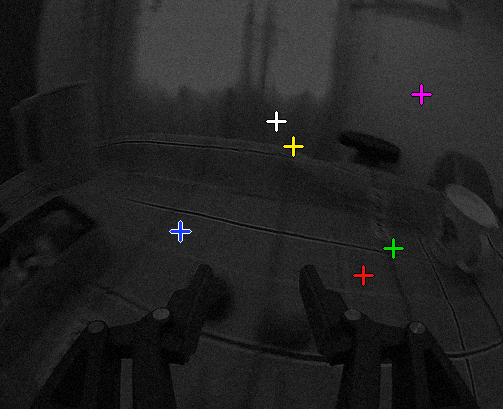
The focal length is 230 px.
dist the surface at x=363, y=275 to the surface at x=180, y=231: 22.6 centimeters.
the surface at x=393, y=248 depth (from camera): 27.1 centimeters.
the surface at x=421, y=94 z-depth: 155.5 centimeters.
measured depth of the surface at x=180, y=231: 27.7 centimeters.
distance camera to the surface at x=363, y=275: 22.6 centimeters.
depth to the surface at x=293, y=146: 196.9 centimeters.
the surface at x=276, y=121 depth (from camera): 164.3 centimeters.
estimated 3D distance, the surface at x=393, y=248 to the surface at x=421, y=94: 225.7 centimeters.
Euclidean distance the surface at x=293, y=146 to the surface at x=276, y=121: 39.3 centimeters.
